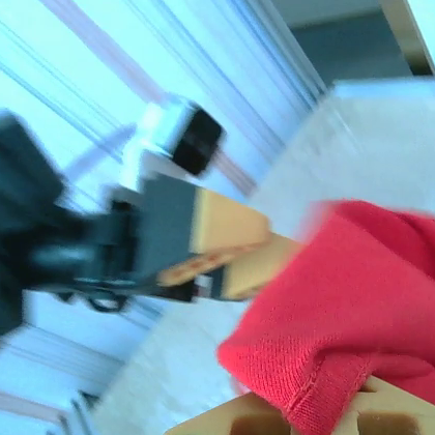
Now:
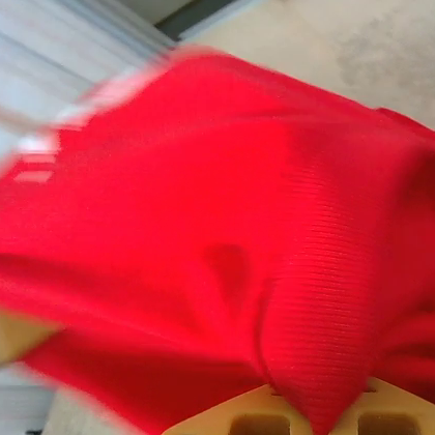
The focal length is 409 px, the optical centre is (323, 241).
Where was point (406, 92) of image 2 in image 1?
out of view
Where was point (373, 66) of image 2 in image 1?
out of view
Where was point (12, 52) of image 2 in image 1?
[201, 61]
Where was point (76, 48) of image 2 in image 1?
[249, 70]
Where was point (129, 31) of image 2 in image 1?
[296, 69]
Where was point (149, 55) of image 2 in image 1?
[302, 92]
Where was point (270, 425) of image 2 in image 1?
on the gripper
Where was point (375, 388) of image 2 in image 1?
on the gripper
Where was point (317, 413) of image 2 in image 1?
on the gripper
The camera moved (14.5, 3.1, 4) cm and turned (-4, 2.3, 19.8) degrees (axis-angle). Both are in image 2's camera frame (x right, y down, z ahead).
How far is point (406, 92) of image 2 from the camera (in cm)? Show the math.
Same point in image 1: out of view, so can't triangulate
Depth ≈ 35.0 cm
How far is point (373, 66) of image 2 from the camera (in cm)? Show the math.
Same point in image 1: out of view, so can't triangulate
Depth ≈ 38.7 cm
